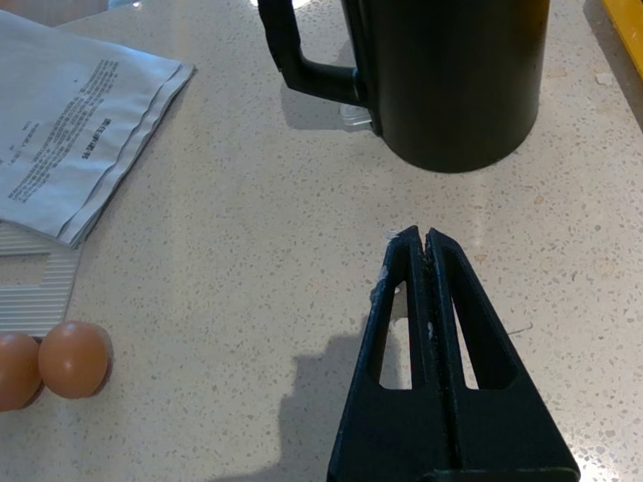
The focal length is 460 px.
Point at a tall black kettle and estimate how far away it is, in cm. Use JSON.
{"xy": [451, 80], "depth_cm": 28.7}
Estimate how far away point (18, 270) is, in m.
0.412
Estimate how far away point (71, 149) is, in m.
0.449
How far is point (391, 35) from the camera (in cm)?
26.8
